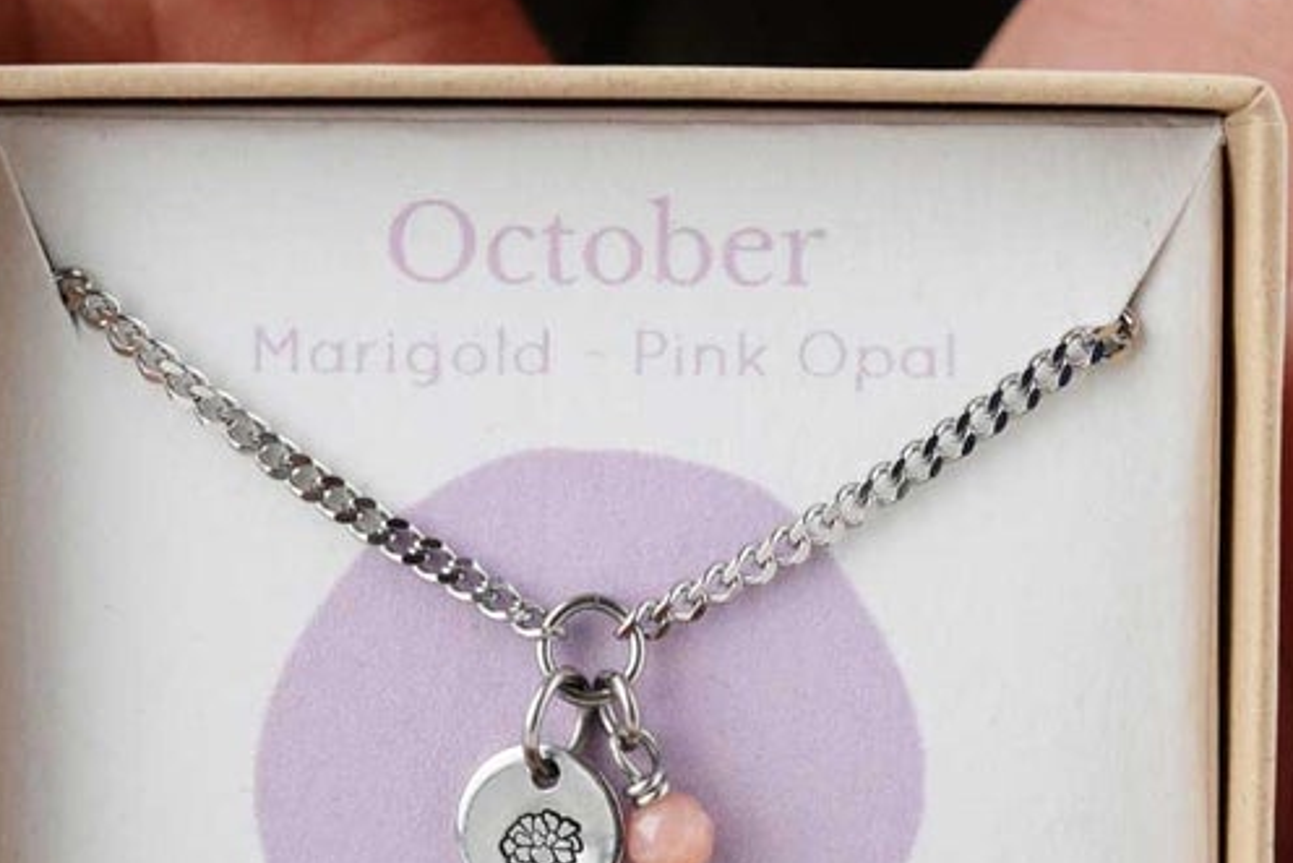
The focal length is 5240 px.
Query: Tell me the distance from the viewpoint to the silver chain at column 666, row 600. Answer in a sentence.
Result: Its depth is about 0.276 m.
